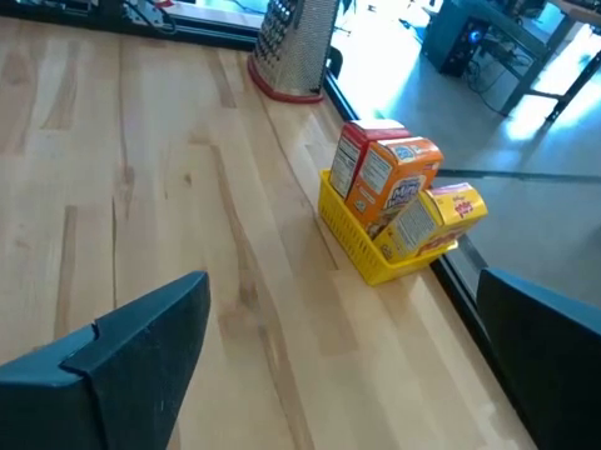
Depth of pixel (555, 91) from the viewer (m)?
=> 3.22 meters
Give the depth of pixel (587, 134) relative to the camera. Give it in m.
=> 3.26 meters
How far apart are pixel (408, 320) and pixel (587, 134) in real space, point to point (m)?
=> 3.72 meters
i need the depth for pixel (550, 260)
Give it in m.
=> 2.00 meters
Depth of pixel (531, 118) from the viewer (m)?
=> 3.20 meters
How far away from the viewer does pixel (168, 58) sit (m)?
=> 0.68 meters
